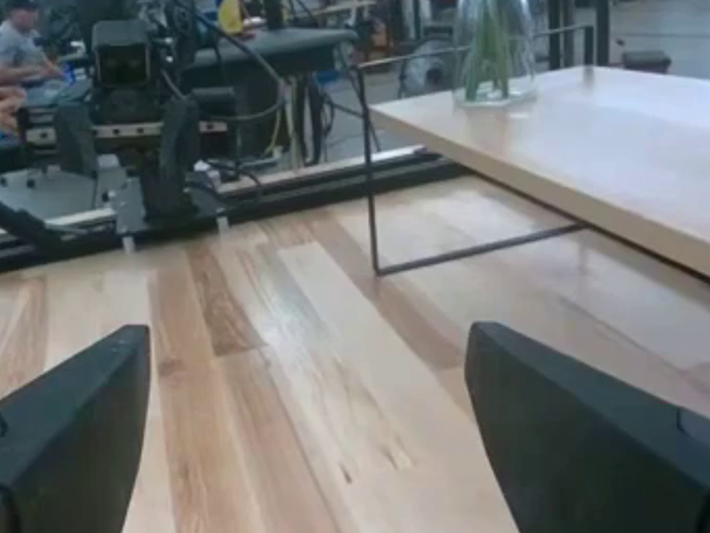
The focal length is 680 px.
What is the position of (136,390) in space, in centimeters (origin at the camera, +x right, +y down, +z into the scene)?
(-3.0, 1.7, 9.1)

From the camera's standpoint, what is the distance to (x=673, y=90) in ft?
1.549

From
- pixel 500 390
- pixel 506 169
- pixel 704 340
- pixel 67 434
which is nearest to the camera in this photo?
pixel 67 434

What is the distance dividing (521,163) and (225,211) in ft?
1.480

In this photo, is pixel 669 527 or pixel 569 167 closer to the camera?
pixel 669 527

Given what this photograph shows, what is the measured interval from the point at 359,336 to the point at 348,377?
55mm

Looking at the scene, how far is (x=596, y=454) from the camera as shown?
80mm

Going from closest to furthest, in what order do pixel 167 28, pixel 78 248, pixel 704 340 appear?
pixel 704 340, pixel 167 28, pixel 78 248

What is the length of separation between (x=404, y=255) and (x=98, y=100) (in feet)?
1.006

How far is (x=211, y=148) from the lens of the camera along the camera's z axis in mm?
585

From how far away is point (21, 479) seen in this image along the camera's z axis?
0.057m

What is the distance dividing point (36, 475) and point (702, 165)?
12.97 inches

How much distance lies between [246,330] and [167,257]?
203 millimetres

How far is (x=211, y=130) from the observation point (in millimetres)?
575

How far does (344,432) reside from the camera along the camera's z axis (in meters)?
0.407

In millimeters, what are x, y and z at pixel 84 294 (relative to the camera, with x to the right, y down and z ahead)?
(-260, 28, 620)

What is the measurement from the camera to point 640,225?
0.927 ft

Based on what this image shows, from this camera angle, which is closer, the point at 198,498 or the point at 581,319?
the point at 198,498

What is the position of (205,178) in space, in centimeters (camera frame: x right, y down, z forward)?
(-18.2, -10.7, 79.7)

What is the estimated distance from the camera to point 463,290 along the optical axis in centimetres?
56.4

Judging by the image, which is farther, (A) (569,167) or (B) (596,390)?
(A) (569,167)

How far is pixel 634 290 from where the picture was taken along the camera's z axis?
54.1 centimetres

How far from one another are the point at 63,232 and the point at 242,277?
246mm
